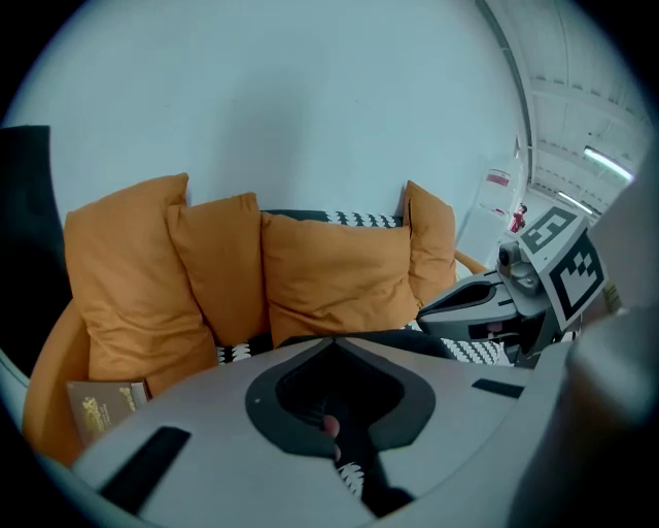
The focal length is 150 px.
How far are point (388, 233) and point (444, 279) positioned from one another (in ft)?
1.217

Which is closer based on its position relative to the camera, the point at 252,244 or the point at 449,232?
the point at 252,244

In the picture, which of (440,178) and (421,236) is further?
(440,178)

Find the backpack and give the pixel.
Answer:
(412, 339)

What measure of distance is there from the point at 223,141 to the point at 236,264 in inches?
11.96

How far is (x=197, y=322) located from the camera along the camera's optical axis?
25.9cm

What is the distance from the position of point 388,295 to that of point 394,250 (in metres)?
0.146

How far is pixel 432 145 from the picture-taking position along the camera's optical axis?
527 millimetres

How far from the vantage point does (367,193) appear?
20.81 inches

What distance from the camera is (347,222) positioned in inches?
19.51

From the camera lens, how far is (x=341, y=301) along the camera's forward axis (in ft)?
1.218

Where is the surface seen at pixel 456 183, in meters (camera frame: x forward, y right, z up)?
(0.736, 0.765, 0.499)

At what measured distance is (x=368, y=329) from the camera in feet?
1.209

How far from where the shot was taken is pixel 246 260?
0.295 m

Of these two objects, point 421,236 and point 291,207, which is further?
point 421,236

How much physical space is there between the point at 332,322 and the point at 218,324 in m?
0.263

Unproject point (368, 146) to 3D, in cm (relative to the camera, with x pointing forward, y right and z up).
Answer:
(43.3, 11.9, 38.6)

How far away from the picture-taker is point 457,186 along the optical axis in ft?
2.482
